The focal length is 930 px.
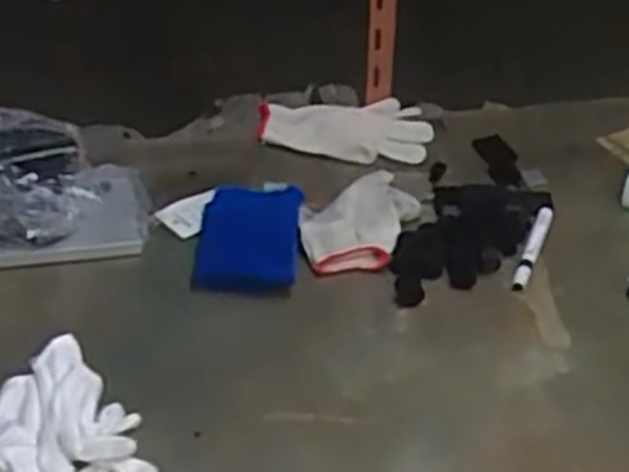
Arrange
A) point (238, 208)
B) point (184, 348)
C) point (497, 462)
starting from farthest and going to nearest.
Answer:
point (238, 208)
point (184, 348)
point (497, 462)

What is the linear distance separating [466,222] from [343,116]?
24.5 centimetres

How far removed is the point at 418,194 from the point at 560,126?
253 millimetres

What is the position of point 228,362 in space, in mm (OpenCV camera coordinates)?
(-76, 114, 840)

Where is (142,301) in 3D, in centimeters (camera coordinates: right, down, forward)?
(-16.3, 6.3, 89.8)

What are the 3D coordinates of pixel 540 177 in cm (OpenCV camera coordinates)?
(27.4, -7.1, 110.7)

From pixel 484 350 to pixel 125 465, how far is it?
0.341 m

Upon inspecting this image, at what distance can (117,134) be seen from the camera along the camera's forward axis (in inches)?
45.83

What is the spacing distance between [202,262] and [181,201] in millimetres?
104

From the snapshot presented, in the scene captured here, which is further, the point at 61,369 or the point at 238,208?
the point at 238,208

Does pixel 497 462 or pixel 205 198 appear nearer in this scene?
pixel 497 462

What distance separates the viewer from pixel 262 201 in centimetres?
103.2

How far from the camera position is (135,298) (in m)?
0.901

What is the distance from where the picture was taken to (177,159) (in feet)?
3.727

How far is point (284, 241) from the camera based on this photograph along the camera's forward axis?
0.983 metres

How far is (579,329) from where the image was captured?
0.872 m

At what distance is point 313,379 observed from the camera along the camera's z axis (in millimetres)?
833

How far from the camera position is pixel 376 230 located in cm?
98.5

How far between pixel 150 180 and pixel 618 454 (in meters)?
0.651

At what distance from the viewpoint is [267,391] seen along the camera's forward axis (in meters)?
0.812

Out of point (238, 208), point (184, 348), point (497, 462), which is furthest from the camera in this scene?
point (238, 208)

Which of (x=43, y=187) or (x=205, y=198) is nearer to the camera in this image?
(x=43, y=187)
